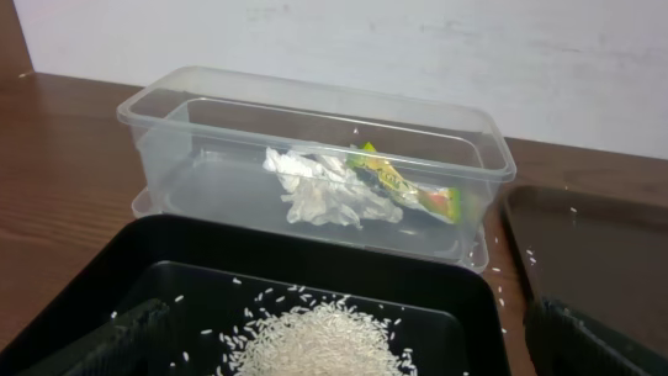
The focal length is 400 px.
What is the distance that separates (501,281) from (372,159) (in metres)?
0.160

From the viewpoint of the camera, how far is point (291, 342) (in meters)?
0.273

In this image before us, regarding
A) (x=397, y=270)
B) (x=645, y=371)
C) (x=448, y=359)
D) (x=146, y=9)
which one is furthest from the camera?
(x=146, y=9)

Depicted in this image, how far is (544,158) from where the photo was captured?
554 mm

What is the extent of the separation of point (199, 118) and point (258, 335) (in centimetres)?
24.4

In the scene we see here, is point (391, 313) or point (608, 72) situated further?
point (608, 72)

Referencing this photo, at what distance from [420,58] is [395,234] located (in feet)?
1.034

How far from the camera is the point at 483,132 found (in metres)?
0.378

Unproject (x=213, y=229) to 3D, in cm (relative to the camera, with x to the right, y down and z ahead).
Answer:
(-9.2, 3.2, 31.3)

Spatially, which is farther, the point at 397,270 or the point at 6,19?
the point at 6,19

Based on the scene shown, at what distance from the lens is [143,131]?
12.44 inches

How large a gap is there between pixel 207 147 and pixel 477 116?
252mm

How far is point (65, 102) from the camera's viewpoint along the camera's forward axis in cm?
56.6

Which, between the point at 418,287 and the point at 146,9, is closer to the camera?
the point at 418,287

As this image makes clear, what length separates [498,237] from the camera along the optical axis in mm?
394

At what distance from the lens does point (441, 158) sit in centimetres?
41.9

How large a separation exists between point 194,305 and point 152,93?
0.619ft

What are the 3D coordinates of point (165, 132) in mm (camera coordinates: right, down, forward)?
(-130, -43, 313)

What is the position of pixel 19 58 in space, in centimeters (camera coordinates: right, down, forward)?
(-48.1, -19.8, 61.7)

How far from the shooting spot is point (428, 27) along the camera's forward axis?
1.774 ft

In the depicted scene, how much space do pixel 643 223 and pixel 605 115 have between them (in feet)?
0.685

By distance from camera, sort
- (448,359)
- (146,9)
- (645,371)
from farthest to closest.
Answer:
(146,9) > (448,359) > (645,371)

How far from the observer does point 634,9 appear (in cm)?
49.5
